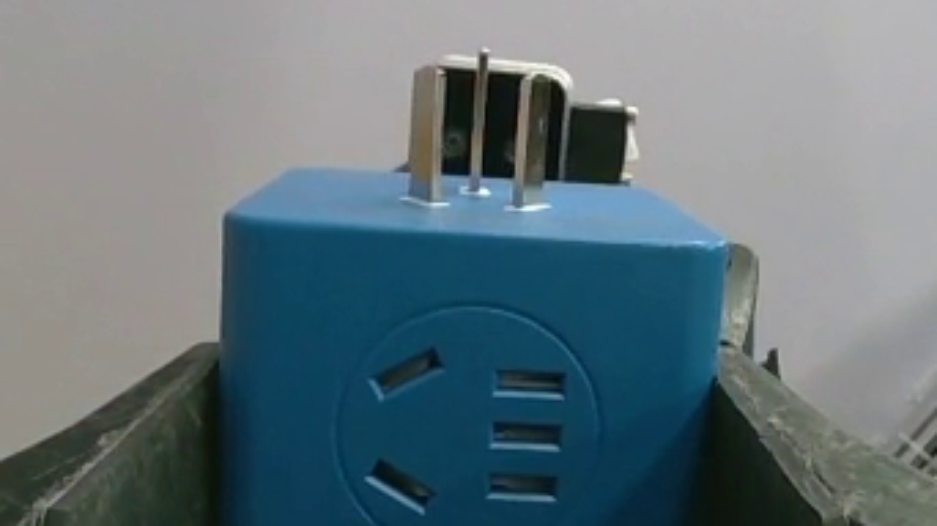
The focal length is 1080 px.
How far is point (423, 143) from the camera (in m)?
0.142
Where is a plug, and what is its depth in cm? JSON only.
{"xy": [469, 362], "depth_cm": 12.7}
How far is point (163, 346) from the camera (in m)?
0.725
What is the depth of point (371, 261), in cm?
12.4
